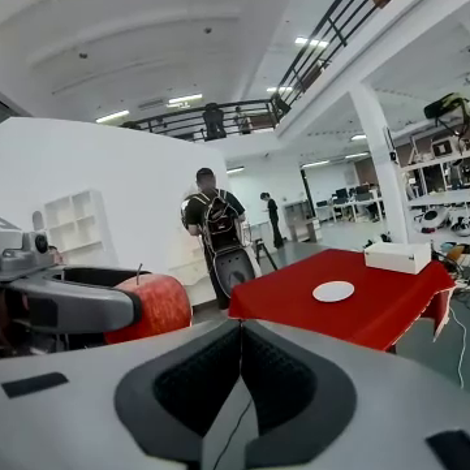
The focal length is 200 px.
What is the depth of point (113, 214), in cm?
221.8
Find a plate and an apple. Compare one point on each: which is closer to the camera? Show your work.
Plate: at (332, 289), depth ≈ 70.6 cm
Apple: at (159, 302), depth ≈ 15.1 cm
Depths: 15.1 < 70.6
Closer to the camera: apple
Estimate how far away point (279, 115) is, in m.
4.521
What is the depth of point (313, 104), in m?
2.963
